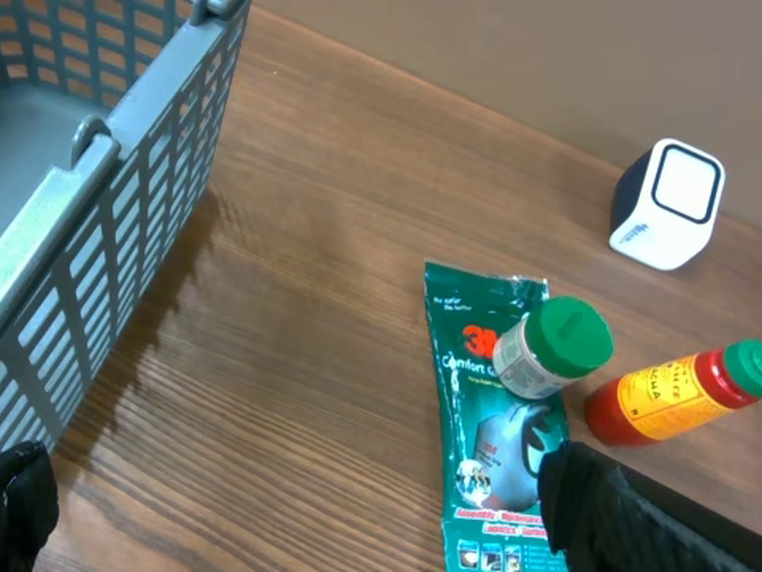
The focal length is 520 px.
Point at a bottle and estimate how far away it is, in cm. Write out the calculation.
Position in the image: (669, 398)
Edge pixels: (690, 357), (711, 418)
Size in the image = √((711 − 690)² + (418 − 357)²) = 65 px
Actual size ≈ 4.9 cm
Distance = focal length × actual size ÷ size in the image = 520 × 4.9 ÷ 65 = 39.2 cm
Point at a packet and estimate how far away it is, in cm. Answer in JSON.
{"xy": [502, 429], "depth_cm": 44.8}
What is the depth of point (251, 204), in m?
0.53
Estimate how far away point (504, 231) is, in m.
0.59
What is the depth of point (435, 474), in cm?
43.2
